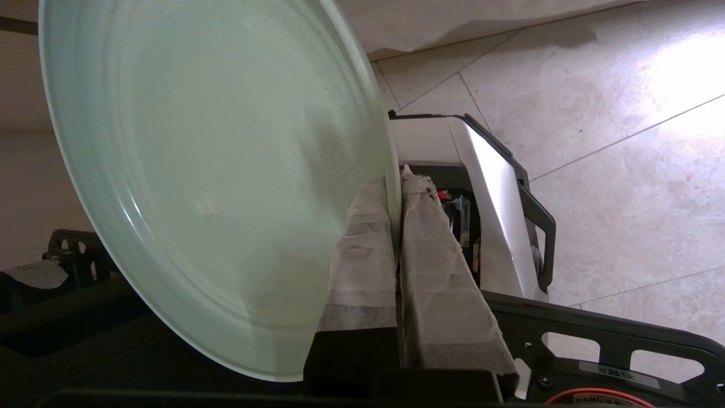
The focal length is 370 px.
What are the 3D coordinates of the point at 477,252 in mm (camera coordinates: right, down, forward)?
(244, 99, 789)

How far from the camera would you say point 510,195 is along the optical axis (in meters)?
0.688

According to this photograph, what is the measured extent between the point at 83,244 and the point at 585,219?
977mm

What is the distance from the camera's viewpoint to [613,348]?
0.224m

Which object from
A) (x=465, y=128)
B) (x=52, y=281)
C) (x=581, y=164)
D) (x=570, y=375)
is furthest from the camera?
(x=581, y=164)

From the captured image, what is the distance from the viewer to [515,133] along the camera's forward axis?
0.879 meters

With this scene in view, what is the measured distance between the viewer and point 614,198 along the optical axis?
80.9 centimetres

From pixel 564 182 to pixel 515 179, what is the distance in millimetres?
249

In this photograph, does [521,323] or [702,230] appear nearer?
[521,323]

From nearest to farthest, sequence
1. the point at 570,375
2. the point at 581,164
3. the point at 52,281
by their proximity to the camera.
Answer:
1. the point at 570,375
2. the point at 52,281
3. the point at 581,164

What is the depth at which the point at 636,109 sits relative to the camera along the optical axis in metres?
0.755

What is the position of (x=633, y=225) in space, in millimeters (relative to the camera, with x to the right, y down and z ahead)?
(601, 42, 803)

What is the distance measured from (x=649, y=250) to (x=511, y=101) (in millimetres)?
454

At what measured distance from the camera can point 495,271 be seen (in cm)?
72.5

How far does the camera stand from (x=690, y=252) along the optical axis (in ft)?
2.507

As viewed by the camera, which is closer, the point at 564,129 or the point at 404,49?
the point at 404,49

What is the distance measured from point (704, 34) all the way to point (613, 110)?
18.6 centimetres

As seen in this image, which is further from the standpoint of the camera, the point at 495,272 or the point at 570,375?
the point at 495,272

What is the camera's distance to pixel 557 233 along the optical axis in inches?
34.83

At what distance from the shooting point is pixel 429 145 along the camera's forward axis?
732mm

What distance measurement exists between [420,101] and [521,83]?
0.829 feet

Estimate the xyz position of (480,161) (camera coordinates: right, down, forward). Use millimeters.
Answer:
(216, -85, 682)

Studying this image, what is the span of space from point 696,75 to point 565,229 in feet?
1.283
